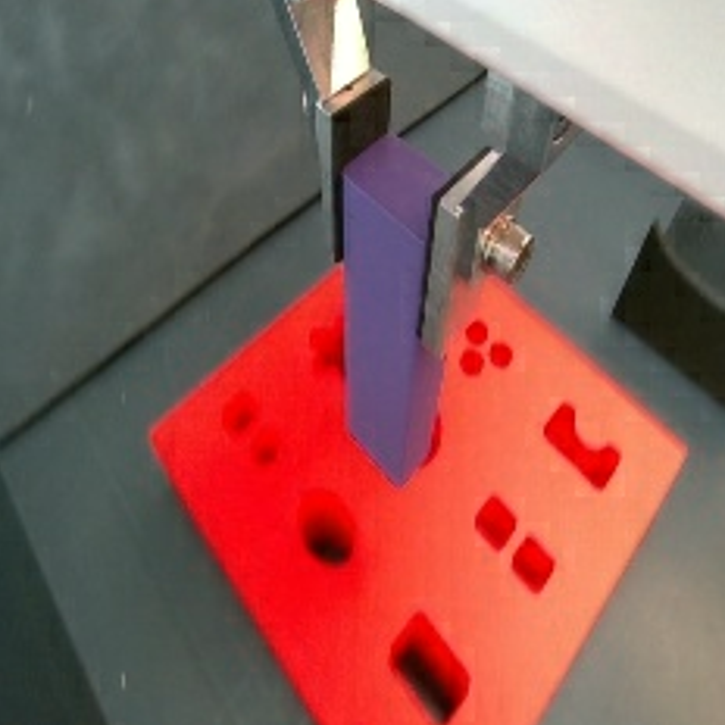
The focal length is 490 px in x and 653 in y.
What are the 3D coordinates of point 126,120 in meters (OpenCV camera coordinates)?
(-0.178, -0.137, 0.371)

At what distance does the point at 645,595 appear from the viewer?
294mm

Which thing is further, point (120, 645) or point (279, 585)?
point (120, 645)

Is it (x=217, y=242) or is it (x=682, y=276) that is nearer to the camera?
(x=682, y=276)

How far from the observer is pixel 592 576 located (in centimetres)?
25.0

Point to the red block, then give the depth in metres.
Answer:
(448, 645), 0.235 metres

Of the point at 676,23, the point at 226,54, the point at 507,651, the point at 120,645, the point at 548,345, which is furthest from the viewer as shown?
the point at 226,54

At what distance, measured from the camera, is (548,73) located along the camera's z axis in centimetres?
6.9

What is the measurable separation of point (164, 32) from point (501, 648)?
398 millimetres

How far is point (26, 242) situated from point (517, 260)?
357 mm

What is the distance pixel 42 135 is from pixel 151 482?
0.199 metres

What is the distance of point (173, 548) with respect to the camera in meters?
0.308

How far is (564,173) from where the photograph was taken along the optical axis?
48.5 cm

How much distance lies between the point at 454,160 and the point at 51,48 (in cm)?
34.4

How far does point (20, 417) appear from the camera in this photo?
13.44 inches

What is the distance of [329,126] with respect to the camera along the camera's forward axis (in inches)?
5.12

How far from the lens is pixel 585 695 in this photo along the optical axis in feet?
0.882

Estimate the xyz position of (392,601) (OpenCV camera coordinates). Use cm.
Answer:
(1.5, 9.1, 24.5)
